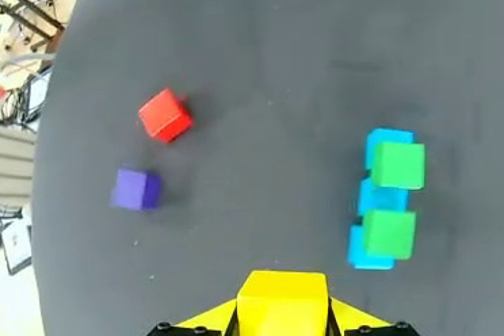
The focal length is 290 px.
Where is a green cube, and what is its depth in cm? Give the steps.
Position in the image: (388, 229)
Edges: (387, 256), (390, 211)
Apparent size = √((390 − 387)² + (256 − 211)²) = 45 px
Real size ≈ 2.9 cm
Depth = focal length × real size / apparent size = 290 × 2.9 / 45 = 18.7 cm
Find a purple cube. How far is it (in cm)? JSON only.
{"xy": [138, 189], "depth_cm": 20.6}
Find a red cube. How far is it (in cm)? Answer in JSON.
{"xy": [165, 117], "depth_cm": 20.7}
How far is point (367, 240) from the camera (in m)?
0.181
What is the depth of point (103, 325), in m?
0.236
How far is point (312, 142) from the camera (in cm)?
23.5
